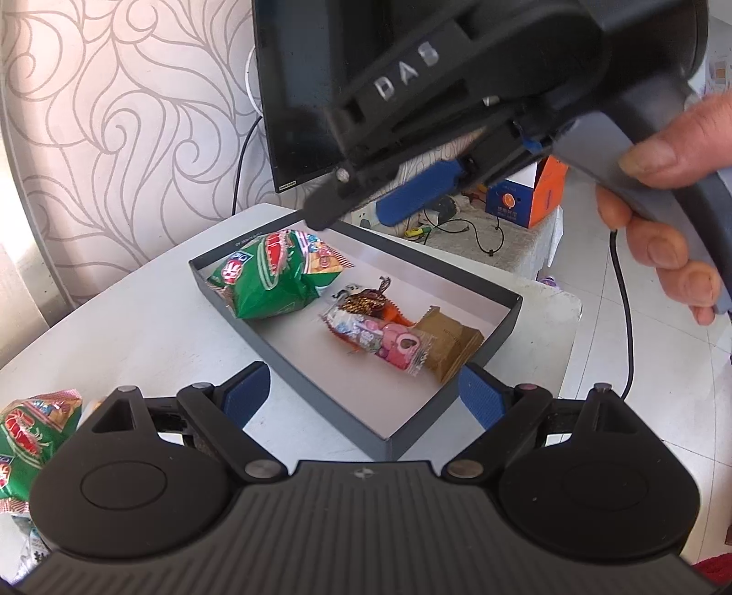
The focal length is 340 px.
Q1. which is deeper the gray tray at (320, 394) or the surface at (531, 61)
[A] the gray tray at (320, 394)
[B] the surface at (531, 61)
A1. A

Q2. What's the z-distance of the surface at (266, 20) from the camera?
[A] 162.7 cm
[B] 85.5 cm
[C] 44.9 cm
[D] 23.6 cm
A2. C

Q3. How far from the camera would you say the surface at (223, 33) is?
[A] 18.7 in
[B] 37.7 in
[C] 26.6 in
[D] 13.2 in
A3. A

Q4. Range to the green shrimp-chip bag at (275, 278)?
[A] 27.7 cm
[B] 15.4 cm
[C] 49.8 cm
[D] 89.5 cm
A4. A

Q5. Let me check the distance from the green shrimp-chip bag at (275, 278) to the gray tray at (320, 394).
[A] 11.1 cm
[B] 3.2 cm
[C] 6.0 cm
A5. A

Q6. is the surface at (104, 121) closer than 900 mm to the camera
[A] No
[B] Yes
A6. B

